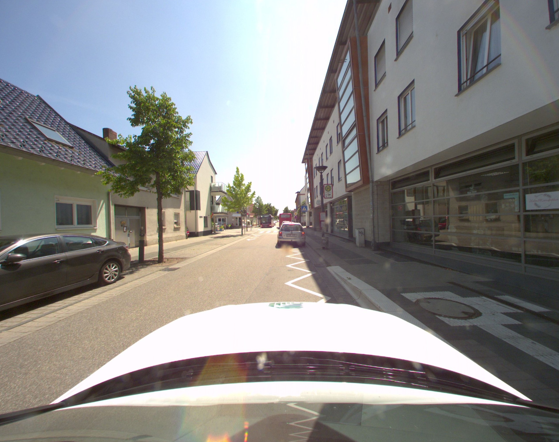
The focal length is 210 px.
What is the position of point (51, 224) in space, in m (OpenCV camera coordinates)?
(-9.41, 0.14, 9.00)

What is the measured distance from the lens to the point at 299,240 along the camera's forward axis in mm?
12298

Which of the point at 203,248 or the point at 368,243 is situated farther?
the point at 203,248

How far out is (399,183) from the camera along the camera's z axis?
952 cm

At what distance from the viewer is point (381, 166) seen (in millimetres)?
9057

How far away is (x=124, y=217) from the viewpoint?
45.0 feet

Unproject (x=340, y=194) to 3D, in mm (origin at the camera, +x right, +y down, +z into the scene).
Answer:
(4560, -1962, 15904)

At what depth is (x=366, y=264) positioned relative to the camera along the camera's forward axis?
270 inches

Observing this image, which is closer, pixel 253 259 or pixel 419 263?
pixel 419 263

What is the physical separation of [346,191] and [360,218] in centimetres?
203

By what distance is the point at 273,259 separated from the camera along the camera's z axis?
8455mm

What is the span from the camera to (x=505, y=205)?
4.98 metres

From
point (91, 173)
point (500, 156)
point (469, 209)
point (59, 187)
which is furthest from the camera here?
point (91, 173)

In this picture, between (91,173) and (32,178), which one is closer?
(32,178)

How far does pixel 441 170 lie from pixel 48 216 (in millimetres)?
15033

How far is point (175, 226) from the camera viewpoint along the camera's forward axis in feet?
63.7

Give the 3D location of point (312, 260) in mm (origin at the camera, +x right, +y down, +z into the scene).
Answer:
(1290, 1497, 8270)

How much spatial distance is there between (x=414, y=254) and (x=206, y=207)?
25.0 metres

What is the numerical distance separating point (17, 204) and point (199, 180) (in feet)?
60.0

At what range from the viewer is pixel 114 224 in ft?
40.5

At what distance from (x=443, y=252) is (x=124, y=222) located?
16.7 m

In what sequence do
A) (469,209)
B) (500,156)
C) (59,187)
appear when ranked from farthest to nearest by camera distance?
(59,187) → (469,209) → (500,156)

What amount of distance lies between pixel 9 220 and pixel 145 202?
784 centimetres
